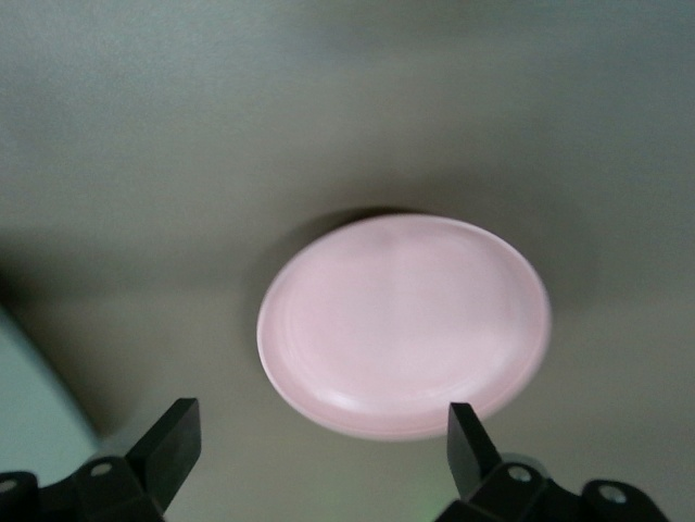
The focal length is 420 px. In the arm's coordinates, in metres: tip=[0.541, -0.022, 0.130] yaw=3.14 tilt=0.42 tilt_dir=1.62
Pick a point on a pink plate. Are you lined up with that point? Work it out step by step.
Pink plate: pixel (404, 315)
Spot straight below the gripper: (329, 265)
Offset right in the image ≈ 0.051 m
Offset up in the image ≈ -0.044 m
Image right, in the arm's axes = (cos(yaw), sin(yaw)) = (cos(3.14), sin(3.14)) = (-1.000, 0.002)
Image up, in the arm's axes = (-sin(yaw), cos(yaw)) = (-0.002, -1.000)
Move = offset right × image right + offset up × image up = 0.051 × (-1.000, 0.002) + (-0.044) × (-0.002, -1.000) = (-0.051, 0.044) m
Goal = tip + move = (0.541, -0.022) + (-0.051, 0.044) = (0.490, 0.022) m
Length of the move = √((-0.051)² + 0.044²) = 0.067 m
Lined up (within 0.02 m)? 0.067 ≥ 0.02, so no
